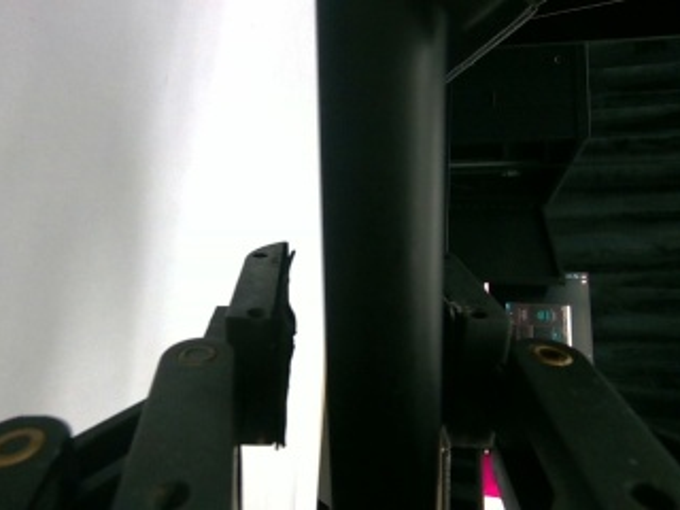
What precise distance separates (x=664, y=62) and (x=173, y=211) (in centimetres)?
259.9

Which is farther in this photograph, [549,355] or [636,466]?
[549,355]

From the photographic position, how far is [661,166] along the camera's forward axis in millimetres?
2047

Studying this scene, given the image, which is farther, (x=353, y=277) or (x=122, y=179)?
(x=122, y=179)

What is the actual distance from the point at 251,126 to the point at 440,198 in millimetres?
249

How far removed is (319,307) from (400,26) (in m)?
0.40

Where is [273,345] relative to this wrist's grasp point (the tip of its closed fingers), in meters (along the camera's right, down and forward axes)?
(-0.013, 0.009, -0.036)

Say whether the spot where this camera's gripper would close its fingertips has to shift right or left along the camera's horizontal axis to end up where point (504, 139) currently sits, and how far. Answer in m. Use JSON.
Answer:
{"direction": "right", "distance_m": 0.528}

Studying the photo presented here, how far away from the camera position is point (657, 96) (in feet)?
6.94

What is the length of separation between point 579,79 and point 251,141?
1.52 metres

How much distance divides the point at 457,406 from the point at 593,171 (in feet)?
7.57

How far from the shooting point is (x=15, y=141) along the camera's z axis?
5.04 inches

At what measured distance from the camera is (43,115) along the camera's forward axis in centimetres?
13.7

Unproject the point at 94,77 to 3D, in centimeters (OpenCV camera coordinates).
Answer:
(-8.7, -6.3, 15.7)

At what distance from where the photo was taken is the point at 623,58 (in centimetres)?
217.2

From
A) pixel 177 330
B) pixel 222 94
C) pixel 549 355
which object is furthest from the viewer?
pixel 222 94

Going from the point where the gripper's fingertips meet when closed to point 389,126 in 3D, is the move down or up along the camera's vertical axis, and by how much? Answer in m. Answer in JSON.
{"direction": "up", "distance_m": 0.022}

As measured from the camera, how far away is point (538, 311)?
1.64 m

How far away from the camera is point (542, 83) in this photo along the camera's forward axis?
1510mm

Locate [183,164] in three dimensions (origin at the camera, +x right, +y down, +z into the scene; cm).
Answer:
(-7.4, -4.3, 21.4)

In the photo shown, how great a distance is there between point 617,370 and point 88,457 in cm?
221.4

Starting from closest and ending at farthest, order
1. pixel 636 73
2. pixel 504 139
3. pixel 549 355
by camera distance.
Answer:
pixel 549 355
pixel 504 139
pixel 636 73

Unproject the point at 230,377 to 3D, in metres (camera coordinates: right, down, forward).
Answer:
(-0.016, 0.018, 0.067)

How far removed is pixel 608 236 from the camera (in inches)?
79.31

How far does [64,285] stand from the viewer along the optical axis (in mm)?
146

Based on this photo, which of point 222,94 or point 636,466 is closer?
point 636,466

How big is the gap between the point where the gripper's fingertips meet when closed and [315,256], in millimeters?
313
